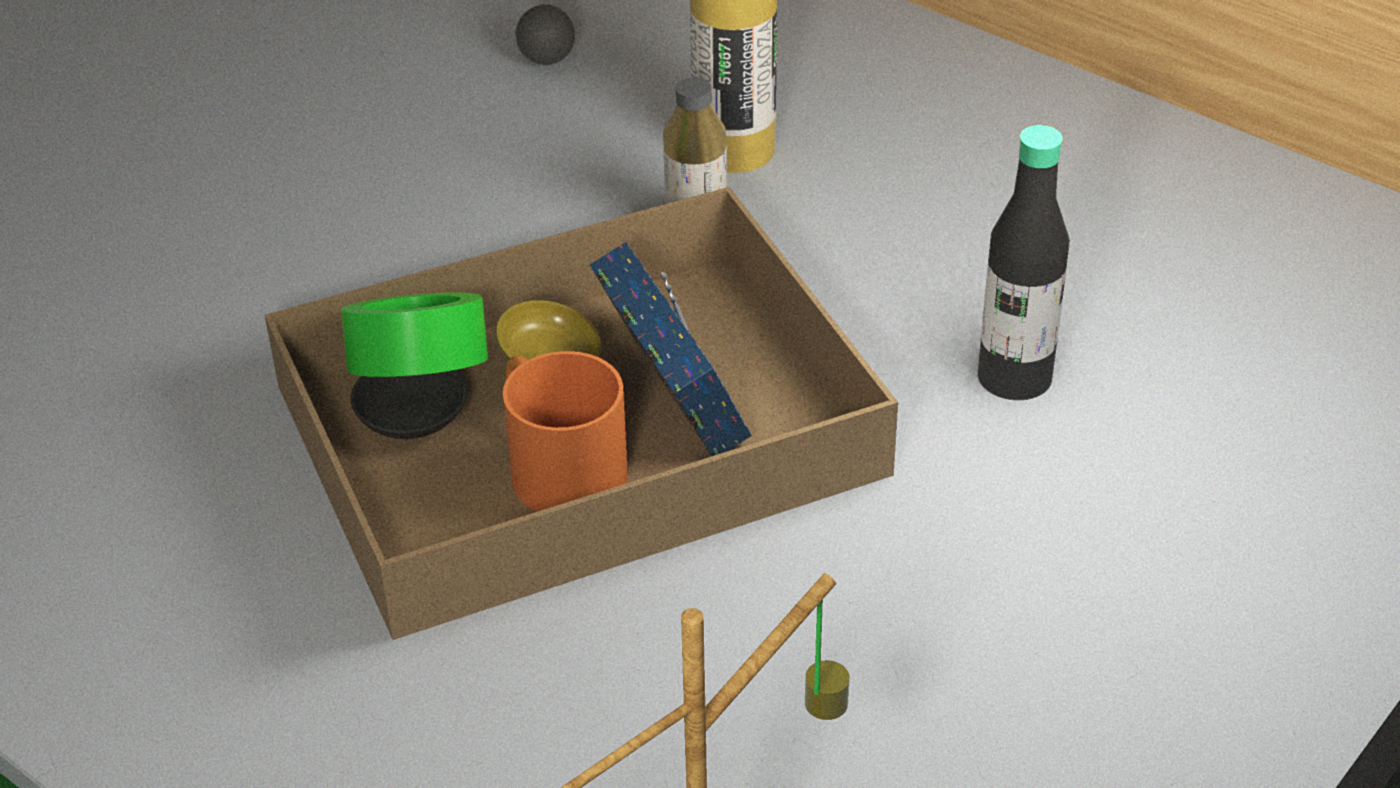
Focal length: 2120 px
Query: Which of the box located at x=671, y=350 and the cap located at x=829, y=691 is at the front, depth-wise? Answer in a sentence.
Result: Of the two, the box located at x=671, y=350 and the cap located at x=829, y=691, the one nearest the camera is the cap.
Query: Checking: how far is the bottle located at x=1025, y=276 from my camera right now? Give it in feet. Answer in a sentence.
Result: The camera is separated from the bottle located at x=1025, y=276 by 5.2 ft.
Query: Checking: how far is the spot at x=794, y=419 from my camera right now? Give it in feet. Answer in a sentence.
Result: Looking through the camera, the spot at x=794, y=419 is about 5.4 ft away.
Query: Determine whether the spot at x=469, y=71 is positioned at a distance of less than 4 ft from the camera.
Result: No.
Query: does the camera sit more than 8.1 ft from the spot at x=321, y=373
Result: No.
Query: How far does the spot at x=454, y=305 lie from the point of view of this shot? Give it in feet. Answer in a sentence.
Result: From the lens, the spot at x=454, y=305 is about 5.2 ft away.
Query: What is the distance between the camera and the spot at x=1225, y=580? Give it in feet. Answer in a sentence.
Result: The spot at x=1225, y=580 appears at a camera distance of 5.0 ft.
